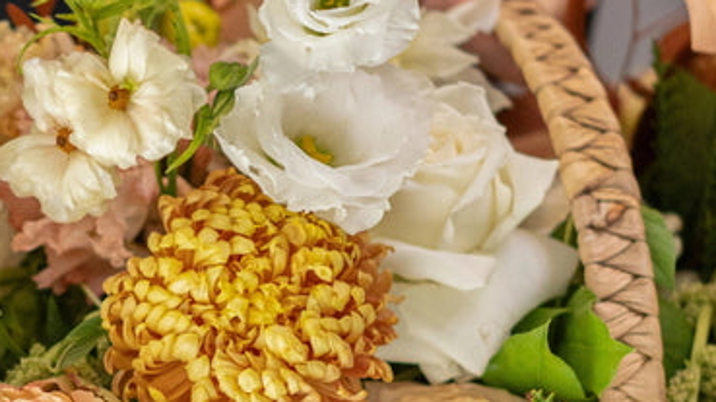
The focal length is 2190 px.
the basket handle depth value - 771 millimeters.
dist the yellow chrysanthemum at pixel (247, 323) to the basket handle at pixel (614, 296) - 133 millimeters.
